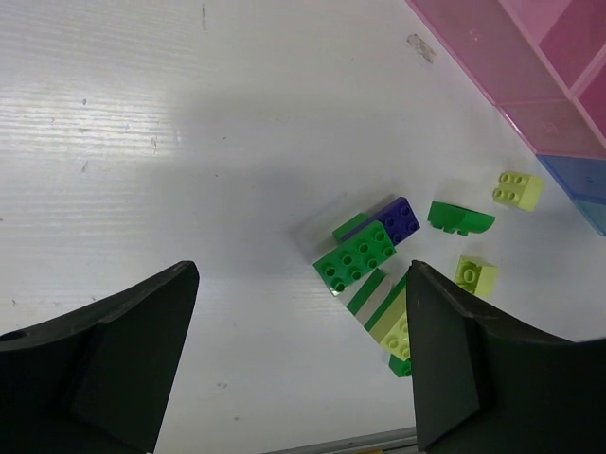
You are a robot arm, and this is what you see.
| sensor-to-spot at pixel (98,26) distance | 24 centimeters |
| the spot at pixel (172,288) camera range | 12 centimeters |
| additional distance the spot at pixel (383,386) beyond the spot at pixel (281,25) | 11 centimeters |
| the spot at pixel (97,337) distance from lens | 8 centimeters |
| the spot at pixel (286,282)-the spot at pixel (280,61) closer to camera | The spot at pixel (280,61) |
